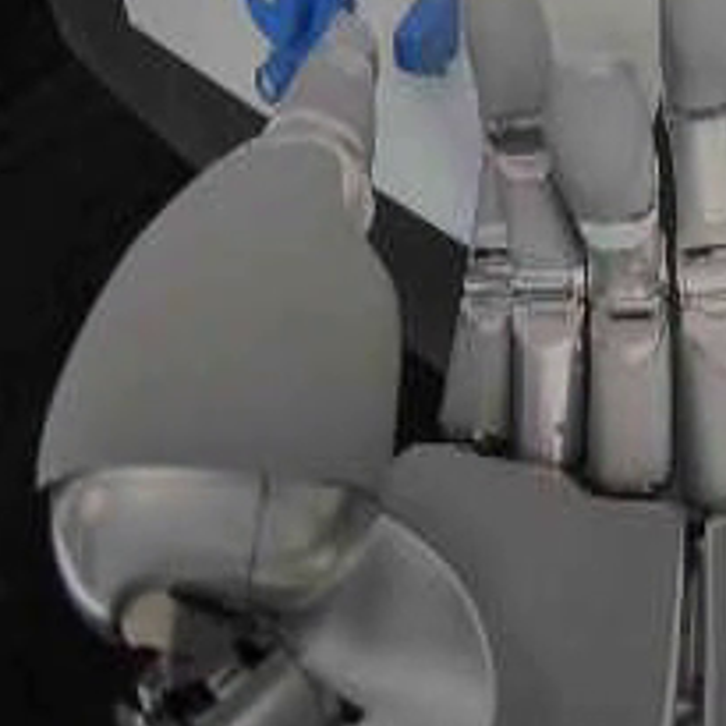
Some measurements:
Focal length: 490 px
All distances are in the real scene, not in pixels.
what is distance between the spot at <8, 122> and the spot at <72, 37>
662 mm.
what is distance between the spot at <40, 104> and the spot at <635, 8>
1294 mm.
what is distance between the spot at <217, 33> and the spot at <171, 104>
141 mm.
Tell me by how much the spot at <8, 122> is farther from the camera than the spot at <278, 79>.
746 mm.
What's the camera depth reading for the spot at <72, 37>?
495 mm.
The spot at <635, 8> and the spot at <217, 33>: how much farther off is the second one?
141 mm.
